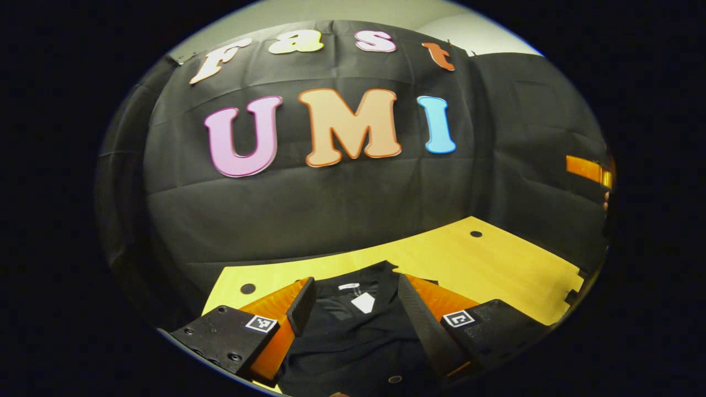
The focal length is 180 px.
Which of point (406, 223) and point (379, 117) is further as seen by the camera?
point (406, 223)

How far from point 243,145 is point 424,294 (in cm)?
61.6

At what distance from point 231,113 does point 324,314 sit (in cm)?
72.9

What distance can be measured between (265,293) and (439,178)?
0.756 metres

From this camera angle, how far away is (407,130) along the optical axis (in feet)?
1.860

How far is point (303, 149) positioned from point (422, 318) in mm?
547

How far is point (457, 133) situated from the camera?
61.1cm

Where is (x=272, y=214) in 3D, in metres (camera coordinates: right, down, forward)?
(-0.267, 0.055, 0.541)

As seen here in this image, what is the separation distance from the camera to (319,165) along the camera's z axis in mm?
535

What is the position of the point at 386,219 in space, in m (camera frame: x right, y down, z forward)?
(0.126, 0.082, 0.639)

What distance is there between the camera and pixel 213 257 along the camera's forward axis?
49.4cm

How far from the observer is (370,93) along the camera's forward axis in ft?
1.613

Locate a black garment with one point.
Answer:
[358,336]

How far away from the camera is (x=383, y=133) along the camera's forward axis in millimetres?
550

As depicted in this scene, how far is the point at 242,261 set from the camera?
0.540 meters

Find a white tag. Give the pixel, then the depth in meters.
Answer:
(364,302), 0.330 meters

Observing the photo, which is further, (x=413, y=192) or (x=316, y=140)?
(x=413, y=192)

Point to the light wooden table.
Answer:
(485, 259)

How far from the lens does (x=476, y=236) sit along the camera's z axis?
1.683ft

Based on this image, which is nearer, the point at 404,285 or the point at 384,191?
the point at 404,285
